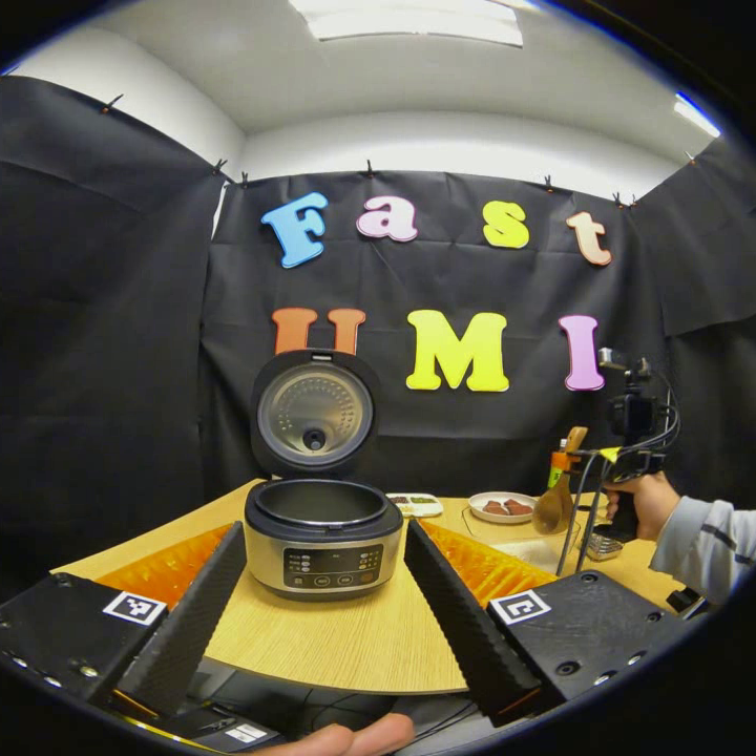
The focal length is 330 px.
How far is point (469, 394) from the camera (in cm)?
98.0
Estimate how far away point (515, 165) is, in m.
1.052
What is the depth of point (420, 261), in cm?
107.5
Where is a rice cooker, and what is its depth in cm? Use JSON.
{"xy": [293, 523], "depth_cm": 37.6}
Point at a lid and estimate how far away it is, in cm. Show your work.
Position in the image: (317, 384)
Edge pixels: (254, 411), (374, 415)
Size in pixels = sqrt((374 - 254)^2 + (415 - 411)^2) = 120 px
Physical size: about 18.9 cm
Distance = focal length * physical size / size in pixels = 330 * 18.9 / 120 = 52.0 cm
